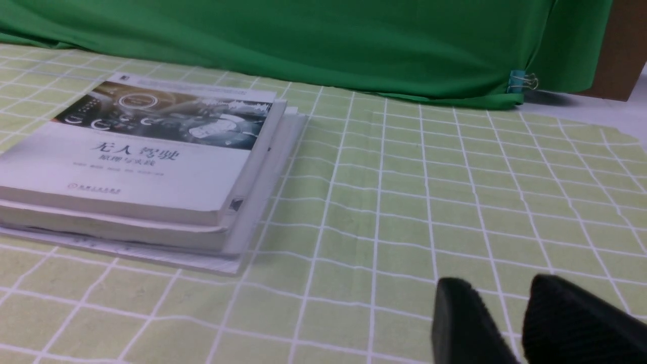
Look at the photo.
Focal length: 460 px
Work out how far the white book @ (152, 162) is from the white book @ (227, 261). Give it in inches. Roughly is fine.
4 inches

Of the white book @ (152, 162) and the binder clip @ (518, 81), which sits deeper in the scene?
The binder clip

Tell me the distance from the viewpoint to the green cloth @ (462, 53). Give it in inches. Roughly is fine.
24 inches

